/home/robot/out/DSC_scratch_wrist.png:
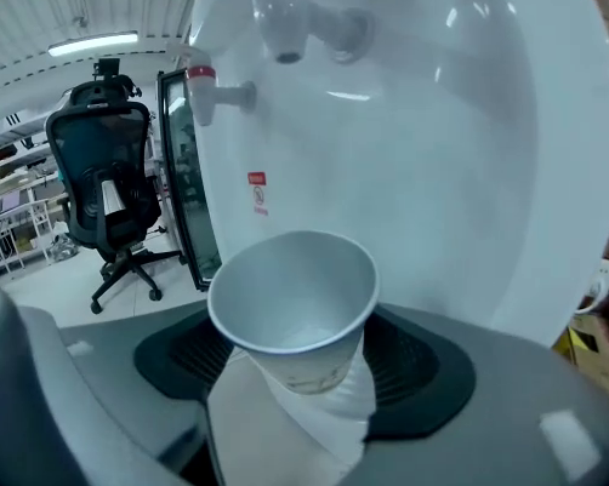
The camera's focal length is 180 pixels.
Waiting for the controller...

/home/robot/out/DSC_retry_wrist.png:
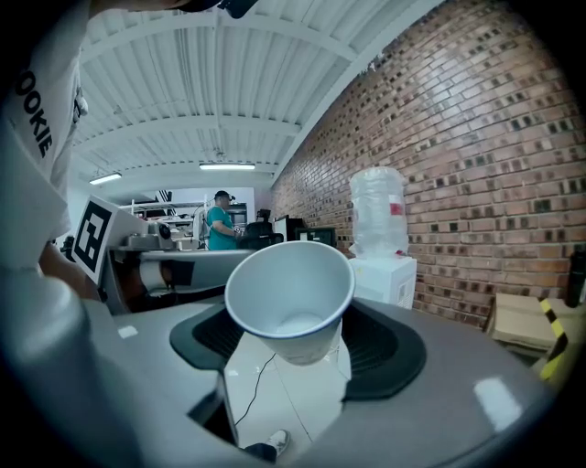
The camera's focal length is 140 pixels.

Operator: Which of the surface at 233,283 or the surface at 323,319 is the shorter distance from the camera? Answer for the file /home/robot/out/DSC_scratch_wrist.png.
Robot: the surface at 233,283
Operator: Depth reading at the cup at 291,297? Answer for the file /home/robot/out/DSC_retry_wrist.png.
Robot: 9.8 cm
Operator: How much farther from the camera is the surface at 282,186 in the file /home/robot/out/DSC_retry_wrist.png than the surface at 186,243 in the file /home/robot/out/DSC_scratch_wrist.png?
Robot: 212.4 cm
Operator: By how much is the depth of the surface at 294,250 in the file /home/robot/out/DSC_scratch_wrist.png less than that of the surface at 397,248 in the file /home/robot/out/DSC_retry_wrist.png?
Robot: 43.1 cm
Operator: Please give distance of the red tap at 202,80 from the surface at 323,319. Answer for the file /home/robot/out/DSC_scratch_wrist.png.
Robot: 18.2 cm
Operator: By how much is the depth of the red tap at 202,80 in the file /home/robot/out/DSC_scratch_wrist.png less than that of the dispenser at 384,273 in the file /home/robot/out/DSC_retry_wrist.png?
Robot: 38.0 cm
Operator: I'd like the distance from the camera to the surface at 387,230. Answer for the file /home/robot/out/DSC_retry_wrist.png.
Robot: 53.7 cm
